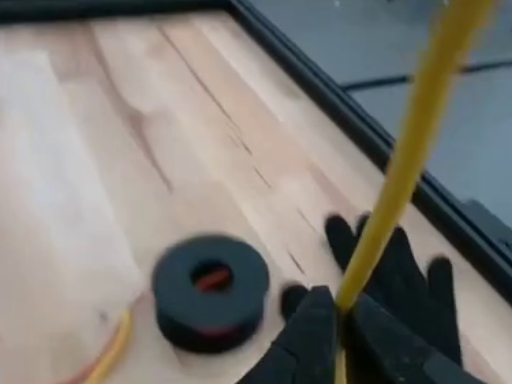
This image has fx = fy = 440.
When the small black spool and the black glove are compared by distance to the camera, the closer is the small black spool.
